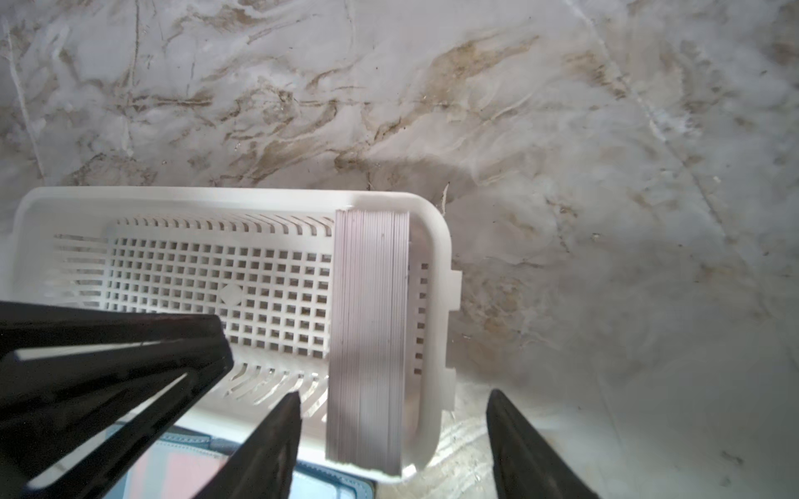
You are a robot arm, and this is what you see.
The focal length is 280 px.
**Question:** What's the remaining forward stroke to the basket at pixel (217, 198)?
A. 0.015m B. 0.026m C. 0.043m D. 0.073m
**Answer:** D. 0.073m

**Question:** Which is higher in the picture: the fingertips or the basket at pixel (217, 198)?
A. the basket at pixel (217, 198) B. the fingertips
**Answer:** A. the basket at pixel (217, 198)

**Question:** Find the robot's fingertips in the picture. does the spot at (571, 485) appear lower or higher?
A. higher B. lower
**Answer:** B. lower

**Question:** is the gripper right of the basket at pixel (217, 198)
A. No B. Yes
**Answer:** B. Yes

